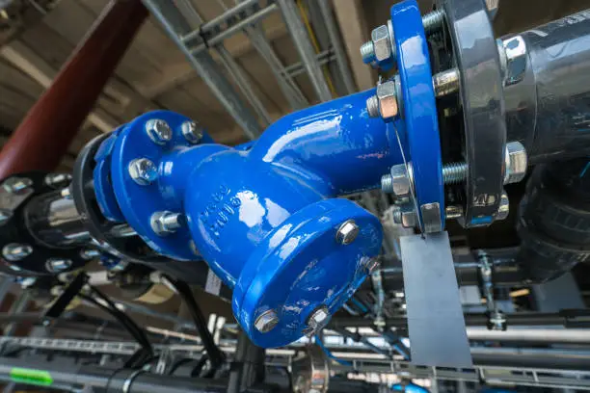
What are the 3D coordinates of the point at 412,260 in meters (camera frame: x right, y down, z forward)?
(0.10, 0.06, 0.28)

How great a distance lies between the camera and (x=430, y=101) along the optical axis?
220 millimetres

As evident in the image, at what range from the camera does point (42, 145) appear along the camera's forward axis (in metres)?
0.79

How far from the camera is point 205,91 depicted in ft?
5.80

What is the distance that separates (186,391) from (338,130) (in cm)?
59

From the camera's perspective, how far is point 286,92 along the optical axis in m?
1.03

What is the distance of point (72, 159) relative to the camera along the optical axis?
2496 millimetres

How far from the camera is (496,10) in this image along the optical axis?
0.22 metres

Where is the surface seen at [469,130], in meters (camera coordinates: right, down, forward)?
(0.12, -0.04, 0.21)

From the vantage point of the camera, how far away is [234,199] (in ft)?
1.09

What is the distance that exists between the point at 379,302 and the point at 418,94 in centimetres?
60

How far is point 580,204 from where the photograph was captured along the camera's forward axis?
1.32 ft

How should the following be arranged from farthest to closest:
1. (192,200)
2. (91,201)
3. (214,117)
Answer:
(214,117) → (91,201) → (192,200)

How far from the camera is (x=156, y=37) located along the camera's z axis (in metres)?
1.55

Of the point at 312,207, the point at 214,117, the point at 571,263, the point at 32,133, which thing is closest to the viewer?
the point at 312,207

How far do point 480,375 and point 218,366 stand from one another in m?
0.67

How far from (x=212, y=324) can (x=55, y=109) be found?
99 cm

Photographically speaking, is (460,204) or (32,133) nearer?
(460,204)

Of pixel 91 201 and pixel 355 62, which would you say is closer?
pixel 91 201

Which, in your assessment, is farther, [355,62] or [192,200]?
[355,62]

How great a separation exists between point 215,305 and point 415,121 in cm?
226

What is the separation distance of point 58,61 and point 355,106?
2080 mm

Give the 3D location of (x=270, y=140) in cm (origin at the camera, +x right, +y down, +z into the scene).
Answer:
(-3, -7, 38)
